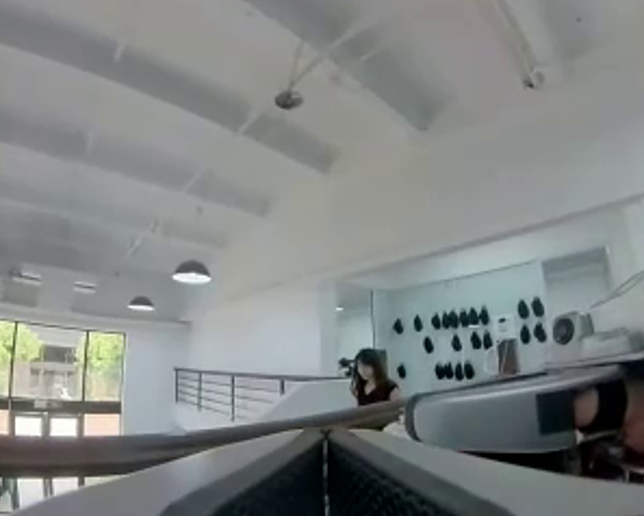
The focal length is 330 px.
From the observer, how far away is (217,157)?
13.205ft

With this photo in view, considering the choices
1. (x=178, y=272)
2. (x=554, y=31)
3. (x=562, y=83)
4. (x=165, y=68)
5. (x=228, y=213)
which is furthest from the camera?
(x=228, y=213)

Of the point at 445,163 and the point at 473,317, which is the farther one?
the point at 473,317

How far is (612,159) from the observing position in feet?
6.582

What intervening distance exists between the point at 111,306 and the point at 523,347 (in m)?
7.103

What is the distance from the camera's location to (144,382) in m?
6.072

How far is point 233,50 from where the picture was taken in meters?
2.623

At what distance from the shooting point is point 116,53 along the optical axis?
2.477m

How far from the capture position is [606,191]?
2025 mm

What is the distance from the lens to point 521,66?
7.557ft

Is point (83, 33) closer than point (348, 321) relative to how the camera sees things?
Yes

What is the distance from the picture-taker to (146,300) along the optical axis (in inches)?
236.44

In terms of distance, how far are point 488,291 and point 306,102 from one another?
3.465 m

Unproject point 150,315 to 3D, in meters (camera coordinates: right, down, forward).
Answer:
(-3.632, 1.198, 6.437)

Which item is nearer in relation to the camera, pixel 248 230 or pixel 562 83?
pixel 562 83

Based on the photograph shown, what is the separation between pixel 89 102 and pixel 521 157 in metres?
4.294

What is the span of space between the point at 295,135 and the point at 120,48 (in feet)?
6.846

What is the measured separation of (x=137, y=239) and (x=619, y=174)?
6324 mm

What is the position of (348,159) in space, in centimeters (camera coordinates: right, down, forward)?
(33.7, -128.9, 418.4)

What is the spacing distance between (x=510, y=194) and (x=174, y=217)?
475.2cm

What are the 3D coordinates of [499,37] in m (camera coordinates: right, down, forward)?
(1.351, -1.700, 2.083)

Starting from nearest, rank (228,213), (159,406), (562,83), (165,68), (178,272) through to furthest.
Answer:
(562,83)
(165,68)
(178,272)
(228,213)
(159,406)

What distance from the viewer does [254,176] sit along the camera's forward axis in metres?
4.479
